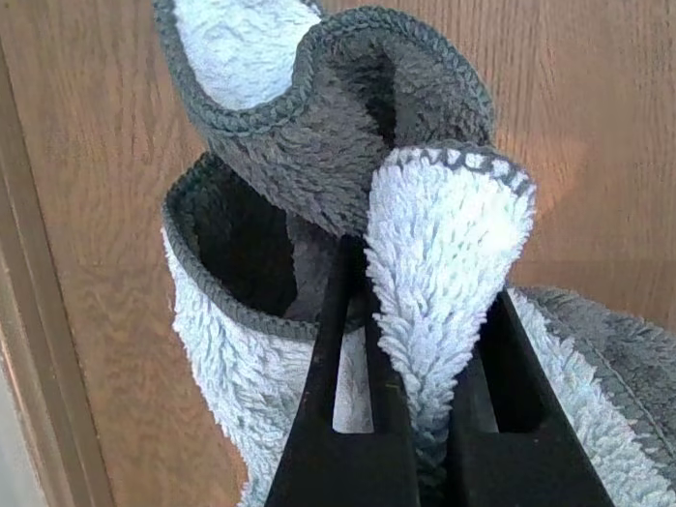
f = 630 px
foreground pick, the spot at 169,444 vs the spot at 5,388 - the spot at 5,388
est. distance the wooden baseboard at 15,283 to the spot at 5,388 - 8.0 cm
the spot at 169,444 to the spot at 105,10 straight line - 36.6 cm
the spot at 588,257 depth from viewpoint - 49.2 cm
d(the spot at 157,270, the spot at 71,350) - 10.3 cm
